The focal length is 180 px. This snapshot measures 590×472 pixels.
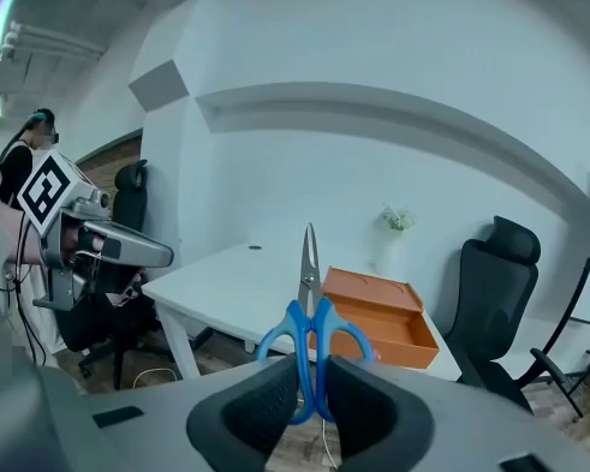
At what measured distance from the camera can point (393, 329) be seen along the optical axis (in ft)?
1.19

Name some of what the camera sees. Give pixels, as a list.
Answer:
- blue-handled scissors (311, 309)

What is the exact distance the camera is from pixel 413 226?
76.1 cm

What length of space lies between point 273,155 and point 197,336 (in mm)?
1315

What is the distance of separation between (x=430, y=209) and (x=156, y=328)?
198.3 centimetres

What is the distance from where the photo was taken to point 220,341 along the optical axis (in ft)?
3.97

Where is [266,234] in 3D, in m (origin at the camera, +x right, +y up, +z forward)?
(-0.155, 0.008, 0.976)

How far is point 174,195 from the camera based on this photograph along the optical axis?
0.86 m

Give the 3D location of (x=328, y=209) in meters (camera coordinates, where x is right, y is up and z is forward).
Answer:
(0.160, 0.129, 0.862)

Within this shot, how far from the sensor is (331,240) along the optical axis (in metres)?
0.88

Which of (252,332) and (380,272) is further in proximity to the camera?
(380,272)

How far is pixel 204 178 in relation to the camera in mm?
1009

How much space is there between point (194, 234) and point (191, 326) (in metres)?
0.70

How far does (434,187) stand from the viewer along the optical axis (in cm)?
70.3

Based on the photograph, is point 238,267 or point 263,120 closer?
point 238,267

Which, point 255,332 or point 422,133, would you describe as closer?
point 255,332

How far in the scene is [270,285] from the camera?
533 millimetres

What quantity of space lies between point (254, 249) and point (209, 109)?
0.84m
